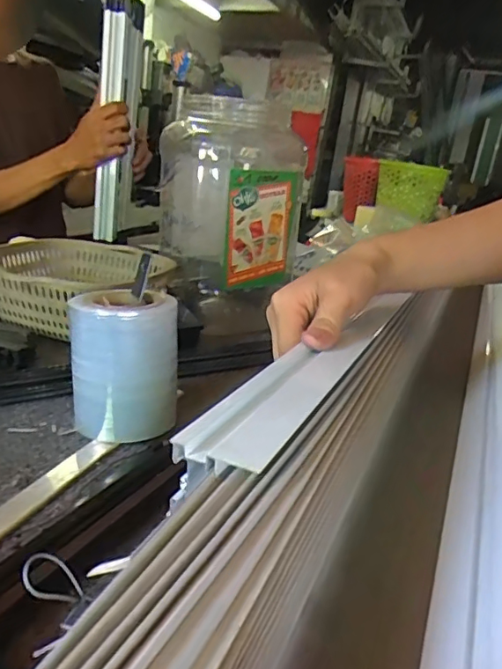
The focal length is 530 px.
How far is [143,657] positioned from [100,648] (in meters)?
0.011

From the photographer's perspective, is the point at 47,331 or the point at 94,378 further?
the point at 47,331

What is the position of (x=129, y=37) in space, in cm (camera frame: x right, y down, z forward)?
(-20.9, -51.4, 92.1)

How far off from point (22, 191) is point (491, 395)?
933 mm

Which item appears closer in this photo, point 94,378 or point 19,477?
point 19,477

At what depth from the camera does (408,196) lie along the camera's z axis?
79.26 inches

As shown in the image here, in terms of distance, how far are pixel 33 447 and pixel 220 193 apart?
16.47 inches

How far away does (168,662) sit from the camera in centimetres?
13.4

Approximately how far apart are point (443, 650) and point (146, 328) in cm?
25.9

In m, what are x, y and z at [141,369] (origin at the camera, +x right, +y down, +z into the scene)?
(-0.080, 0.025, 0.388)

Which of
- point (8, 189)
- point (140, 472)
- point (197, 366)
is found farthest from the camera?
point (8, 189)

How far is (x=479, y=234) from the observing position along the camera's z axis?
0.446m

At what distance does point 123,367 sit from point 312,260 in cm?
63.8

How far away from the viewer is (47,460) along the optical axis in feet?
1.226

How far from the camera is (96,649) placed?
0.417 ft

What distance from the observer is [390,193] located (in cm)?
203.6

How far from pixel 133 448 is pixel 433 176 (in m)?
1.933

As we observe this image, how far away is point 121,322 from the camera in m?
0.369

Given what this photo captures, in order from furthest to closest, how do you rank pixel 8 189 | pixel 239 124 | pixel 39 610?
pixel 8 189
pixel 239 124
pixel 39 610

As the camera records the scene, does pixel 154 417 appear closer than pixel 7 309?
Yes

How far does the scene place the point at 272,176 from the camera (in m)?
0.627

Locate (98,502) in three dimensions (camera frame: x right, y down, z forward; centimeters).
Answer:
(-9.1, 10.0, 31.7)

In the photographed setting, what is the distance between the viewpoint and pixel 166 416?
41.4cm
